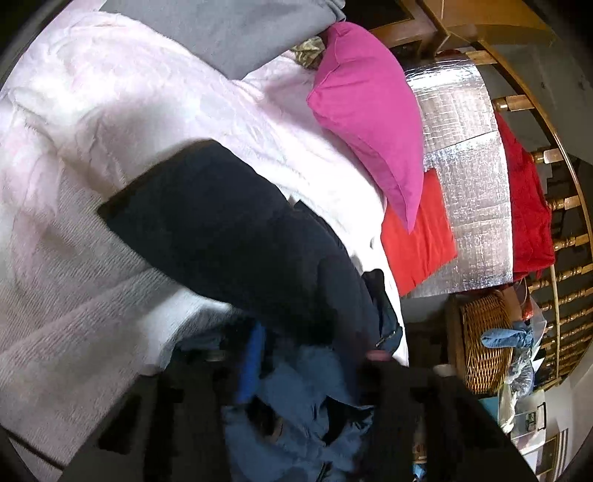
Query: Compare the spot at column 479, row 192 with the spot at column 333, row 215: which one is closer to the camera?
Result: the spot at column 333, row 215
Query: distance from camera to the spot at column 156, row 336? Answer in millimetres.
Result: 98 millimeters
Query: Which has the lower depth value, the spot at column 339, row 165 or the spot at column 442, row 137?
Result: the spot at column 339, row 165
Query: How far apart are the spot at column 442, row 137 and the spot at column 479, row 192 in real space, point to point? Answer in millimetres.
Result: 276 millimeters
